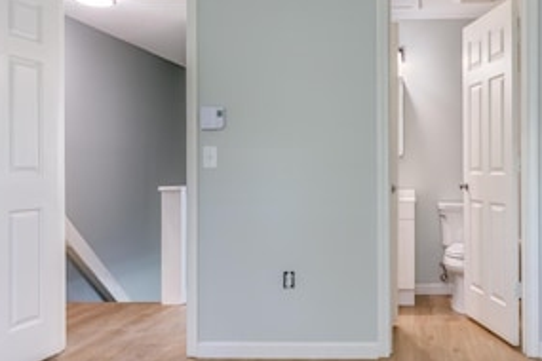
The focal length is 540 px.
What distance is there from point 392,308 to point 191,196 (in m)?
1.29

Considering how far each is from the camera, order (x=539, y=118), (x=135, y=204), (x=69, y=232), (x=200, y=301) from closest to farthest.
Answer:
(x=539, y=118)
(x=200, y=301)
(x=69, y=232)
(x=135, y=204)

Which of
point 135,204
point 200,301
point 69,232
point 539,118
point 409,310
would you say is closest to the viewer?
point 539,118

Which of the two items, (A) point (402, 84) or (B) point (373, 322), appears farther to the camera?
(A) point (402, 84)

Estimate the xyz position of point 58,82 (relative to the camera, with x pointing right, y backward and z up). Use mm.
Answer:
(-1084, -3200, 532)

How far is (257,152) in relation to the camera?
2939mm

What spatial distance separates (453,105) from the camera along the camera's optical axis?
4094 millimetres

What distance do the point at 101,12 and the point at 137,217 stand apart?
95.4 inches

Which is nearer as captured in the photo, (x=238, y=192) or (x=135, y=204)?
(x=238, y=192)

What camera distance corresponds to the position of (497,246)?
9.62ft

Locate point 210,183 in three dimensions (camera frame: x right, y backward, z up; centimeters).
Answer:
(-29, -301, -1)

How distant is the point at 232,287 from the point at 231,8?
1.48 metres

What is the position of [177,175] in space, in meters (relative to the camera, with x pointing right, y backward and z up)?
(-1.11, -7.39, 0.08)

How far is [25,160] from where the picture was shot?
9.91 feet

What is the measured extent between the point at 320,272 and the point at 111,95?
12.2 feet

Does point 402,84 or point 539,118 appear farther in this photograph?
point 402,84

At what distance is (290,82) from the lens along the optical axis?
9.46 feet

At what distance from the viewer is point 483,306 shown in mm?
3136

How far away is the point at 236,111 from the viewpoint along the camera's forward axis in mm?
2959

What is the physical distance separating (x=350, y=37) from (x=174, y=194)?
86.1 inches

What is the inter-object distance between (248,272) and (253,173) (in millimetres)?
524

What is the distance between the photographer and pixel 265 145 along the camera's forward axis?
293 centimetres

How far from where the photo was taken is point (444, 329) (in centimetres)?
321
